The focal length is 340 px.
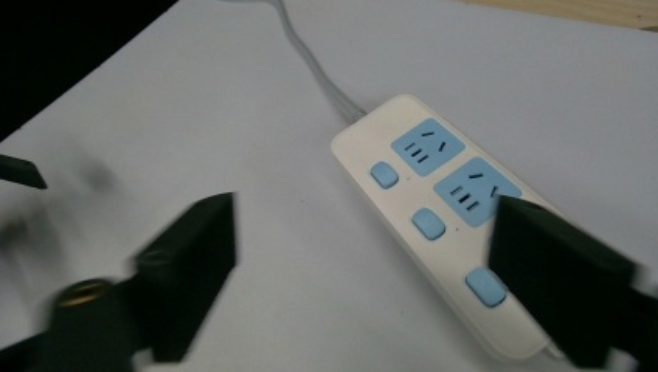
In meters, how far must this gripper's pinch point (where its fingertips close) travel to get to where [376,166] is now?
0.104

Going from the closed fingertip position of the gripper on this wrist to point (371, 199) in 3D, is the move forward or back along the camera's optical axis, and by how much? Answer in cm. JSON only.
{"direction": "forward", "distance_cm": 9.0}

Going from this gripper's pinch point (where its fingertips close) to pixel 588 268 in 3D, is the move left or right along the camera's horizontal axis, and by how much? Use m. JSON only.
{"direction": "right", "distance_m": 0.041}

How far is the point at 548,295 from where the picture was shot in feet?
0.243

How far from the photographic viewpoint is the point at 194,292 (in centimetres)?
7.2

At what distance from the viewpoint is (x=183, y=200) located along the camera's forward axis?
28.8 cm

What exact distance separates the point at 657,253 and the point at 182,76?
43.2 cm

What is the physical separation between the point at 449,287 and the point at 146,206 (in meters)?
0.259

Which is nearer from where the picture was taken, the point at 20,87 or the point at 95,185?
the point at 95,185

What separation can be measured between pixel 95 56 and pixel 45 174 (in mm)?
215

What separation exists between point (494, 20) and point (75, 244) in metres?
0.418

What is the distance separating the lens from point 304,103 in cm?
30.4

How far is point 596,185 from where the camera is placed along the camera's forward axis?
0.195 metres

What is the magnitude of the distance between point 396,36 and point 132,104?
30.6cm

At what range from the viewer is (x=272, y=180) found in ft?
0.884

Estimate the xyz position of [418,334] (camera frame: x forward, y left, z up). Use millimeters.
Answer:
(183, -49, -81)

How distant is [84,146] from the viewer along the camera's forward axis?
37.7 centimetres

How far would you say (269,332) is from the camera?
0.685 feet

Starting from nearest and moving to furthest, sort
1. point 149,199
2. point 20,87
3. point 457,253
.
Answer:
point 457,253 → point 149,199 → point 20,87

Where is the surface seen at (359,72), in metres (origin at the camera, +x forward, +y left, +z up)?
(0.303, -0.028, 0.102)

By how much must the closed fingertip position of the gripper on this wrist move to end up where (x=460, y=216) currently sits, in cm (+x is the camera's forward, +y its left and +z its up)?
(6.9, -6.2, -1.0)

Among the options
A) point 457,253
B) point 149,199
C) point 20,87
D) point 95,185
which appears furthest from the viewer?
point 20,87

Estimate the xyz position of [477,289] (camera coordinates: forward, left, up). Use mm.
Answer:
(160, -71, -49)

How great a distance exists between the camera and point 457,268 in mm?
168

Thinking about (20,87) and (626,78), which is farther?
(20,87)

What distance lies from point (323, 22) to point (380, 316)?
302 mm
